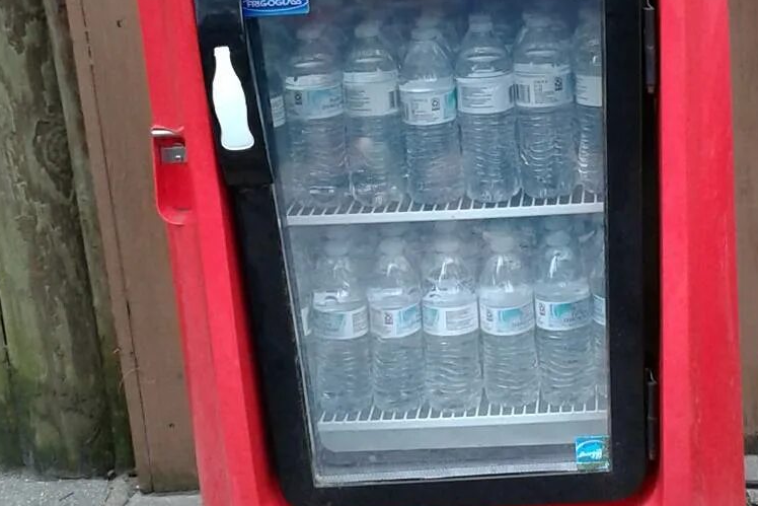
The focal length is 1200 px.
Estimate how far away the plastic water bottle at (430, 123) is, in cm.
210.9
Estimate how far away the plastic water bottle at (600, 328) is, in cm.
218.9
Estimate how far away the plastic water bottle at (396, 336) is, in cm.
223.8
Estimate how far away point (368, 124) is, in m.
2.102
